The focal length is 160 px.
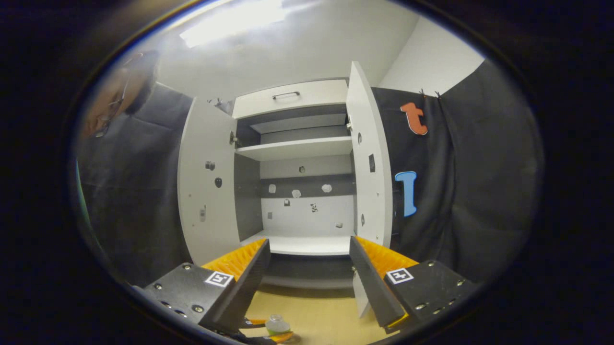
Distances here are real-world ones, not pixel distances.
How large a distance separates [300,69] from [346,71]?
2.199 ft

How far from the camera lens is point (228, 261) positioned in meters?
0.091

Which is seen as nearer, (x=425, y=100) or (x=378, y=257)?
(x=378, y=257)

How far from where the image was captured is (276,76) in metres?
1.761

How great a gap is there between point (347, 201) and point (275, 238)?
1.403 ft

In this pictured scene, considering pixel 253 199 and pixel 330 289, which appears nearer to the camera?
pixel 330 289

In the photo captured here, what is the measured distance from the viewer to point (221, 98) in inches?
37.08

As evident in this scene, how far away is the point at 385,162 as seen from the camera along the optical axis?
23.8 cm

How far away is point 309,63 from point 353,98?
1.888 metres

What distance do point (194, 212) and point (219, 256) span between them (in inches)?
8.06

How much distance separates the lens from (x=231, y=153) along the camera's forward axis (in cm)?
55.3

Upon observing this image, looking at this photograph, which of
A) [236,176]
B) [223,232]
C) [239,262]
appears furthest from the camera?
[236,176]

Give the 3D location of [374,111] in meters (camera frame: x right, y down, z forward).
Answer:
(0.127, -0.138, 0.248)

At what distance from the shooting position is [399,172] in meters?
0.797

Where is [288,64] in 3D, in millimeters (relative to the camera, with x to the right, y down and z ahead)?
(-258, -1707, 1542)

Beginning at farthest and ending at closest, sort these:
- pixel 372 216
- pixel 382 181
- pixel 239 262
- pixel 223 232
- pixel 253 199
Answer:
pixel 253 199 → pixel 223 232 → pixel 372 216 → pixel 382 181 → pixel 239 262

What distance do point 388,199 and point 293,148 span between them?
45.9 centimetres

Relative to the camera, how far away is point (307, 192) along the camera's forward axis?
2.683 feet

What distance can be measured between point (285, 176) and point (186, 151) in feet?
1.857

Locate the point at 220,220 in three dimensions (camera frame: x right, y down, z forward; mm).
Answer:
(-301, 175, 453)

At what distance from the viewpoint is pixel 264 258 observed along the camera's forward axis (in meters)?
0.121

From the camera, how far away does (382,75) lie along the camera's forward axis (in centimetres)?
172.7
